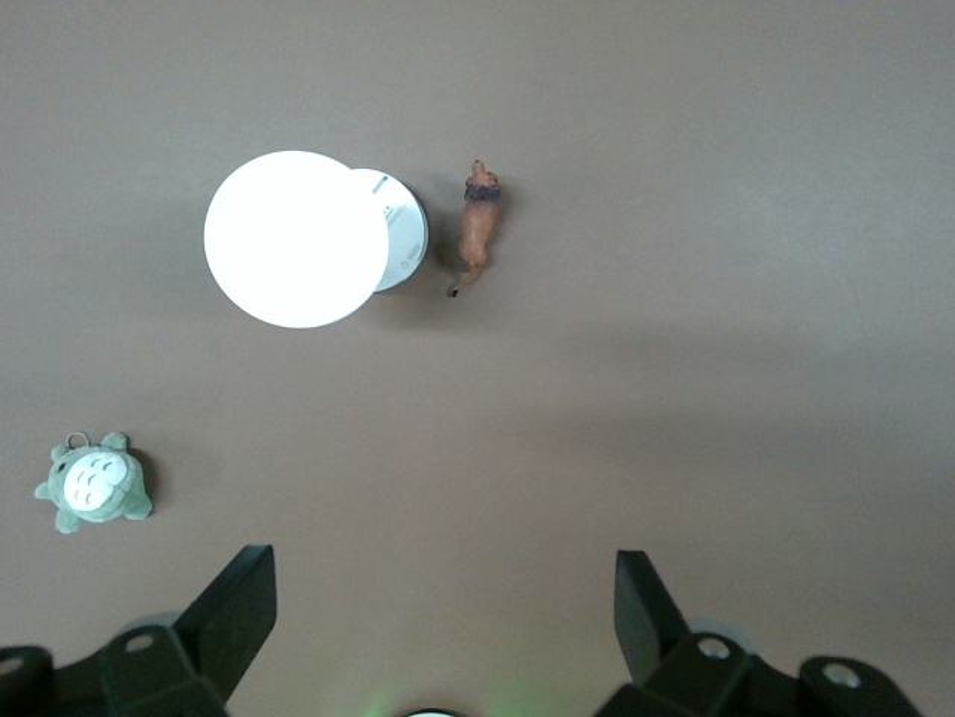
- Is the lamp positioned to the left or right of the gripper in this frame?
- The answer is left.
- How much do I need to move up or down, in my own frame, to center the gripper on the lamp?
- It's 127 mm up.
- What's the depth to the lamp?
- About 372 mm from the camera.
